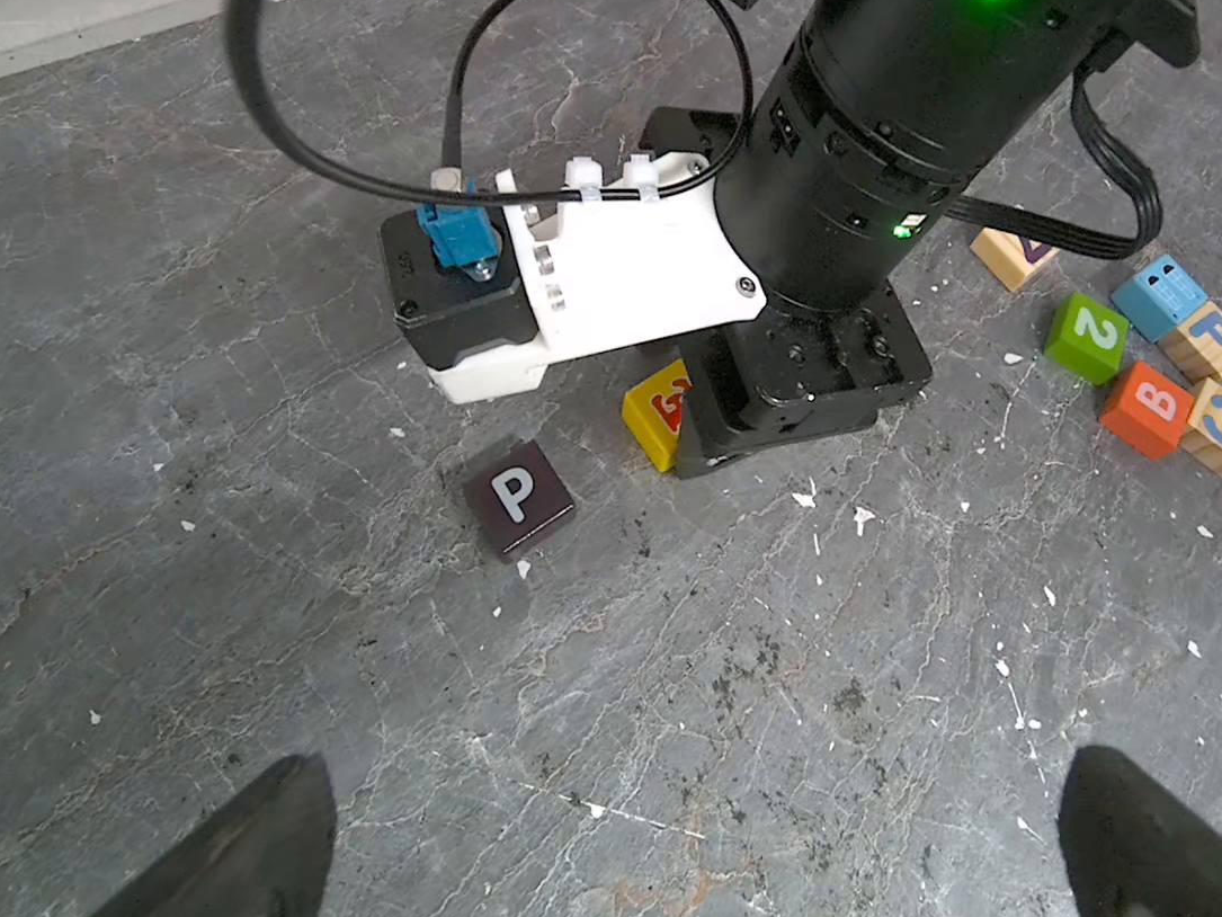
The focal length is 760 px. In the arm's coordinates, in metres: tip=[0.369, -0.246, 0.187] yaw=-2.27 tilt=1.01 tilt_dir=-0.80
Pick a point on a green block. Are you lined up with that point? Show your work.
Green block: pixel (1086, 344)
Spot straight below the gripper: (617, 831)
Error right in the picture ≈ 0.203 m
Error up in the picture ≈ 0.181 m
Picture right, in the arm's axes = (cos(yaw), sin(yaw)) = (cos(-2.27), sin(-2.27)) = (-0.644, -0.765)
Picture up, in the arm's axes = (-sin(yaw), cos(yaw)) = (0.765, -0.644)
Move = error right × picture right + error up × picture up = 0.203 × (-0.644, -0.765) + 0.181 × (0.765, -0.644) = (0.008, -0.272) m
Goal = tip + move = (0.369, -0.246) + (0.008, -0.272) = (0.377, -0.518) m
Distance to move = √(0.008² + (-0.272)²) = 0.272 m
Lined up (within 0.02 m)? 0.272 ≥ 0.02, so no
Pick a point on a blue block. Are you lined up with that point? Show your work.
Blue block: pixel (1161, 292)
Spot straight below the gripper: (617, 831)
Error right in the picture ≈ 0.247 m
Error up in the picture ≈ 0.211 m
Picture right, in the arm's axes = (cos(yaw), sin(yaw)) = (cos(-2.27), sin(-2.27)) = (-0.644, -0.765)
Picture up, in the arm's axes = (-sin(yaw), cos(yaw)) = (0.765, -0.644)
Move = error right × picture right + error up × picture up = 0.247 × (-0.644, -0.765) + 0.211 × (0.765, -0.644) = (0.002, -0.325) m
Goal = tip + move = (0.369, -0.246) + (0.002, -0.325) = (0.371, -0.571) m
Distance to move = √(0.002² + (-0.325)²) = 0.325 m
Lined up (within 0.02 m)? 0.325 ≥ 0.02, so no
